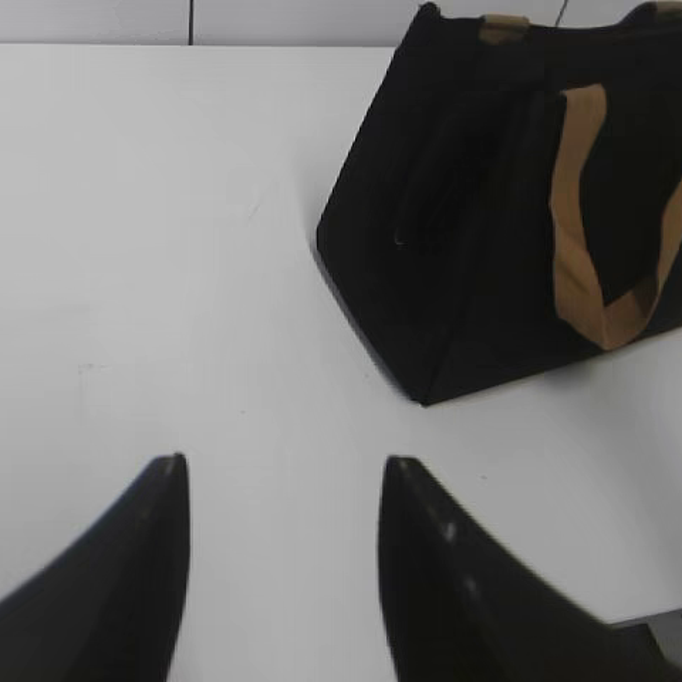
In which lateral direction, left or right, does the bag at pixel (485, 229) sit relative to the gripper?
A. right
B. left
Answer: A
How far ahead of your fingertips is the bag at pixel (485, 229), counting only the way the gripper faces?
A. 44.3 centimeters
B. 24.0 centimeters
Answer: B
